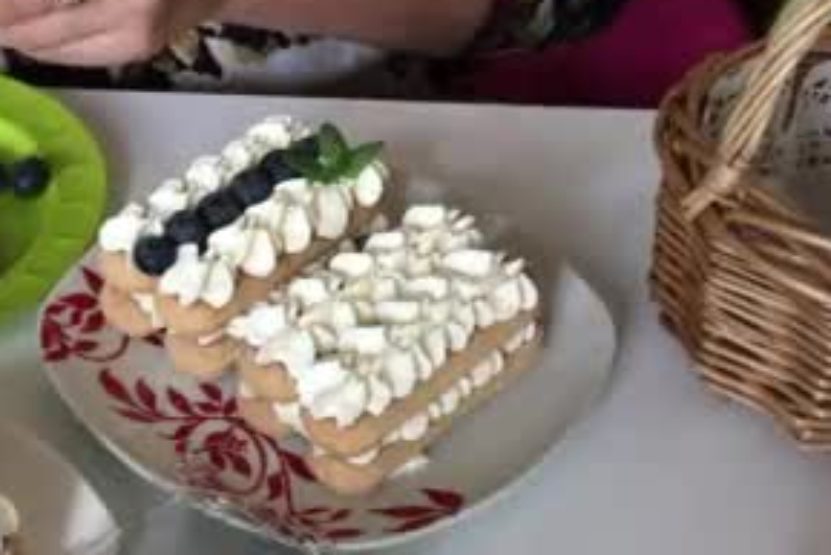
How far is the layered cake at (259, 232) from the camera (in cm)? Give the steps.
Edge pixels: (124, 335), (338, 130)
True span ≈ 14.3 cm
Apparent span = √((338 - 124)² + (335 - 130)²) = 296 px
Focal length ≈ 1820 px
Distance = focal length · true span / apparent span = 1820 · 14.3 / 296 = 87.9 cm
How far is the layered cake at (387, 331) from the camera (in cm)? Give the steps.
Edge pixels: (263, 432), (516, 255)
True span ≈ 14.1 cm
Apparent span = √((516 - 263)² + (432 - 255)²) = 309 px
Distance = focal length · true span / apparent span = 1820 · 14.1 / 309 = 83.0 cm
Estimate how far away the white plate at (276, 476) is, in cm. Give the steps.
Edge pixels: (43, 368), (613, 368)
True span ≈ 26.4 cm
Apparent span = 613 - 43 = 570 px
Distance = focal length · true span / apparent span = 1820 · 26.4 / 570 = 84.3 cm
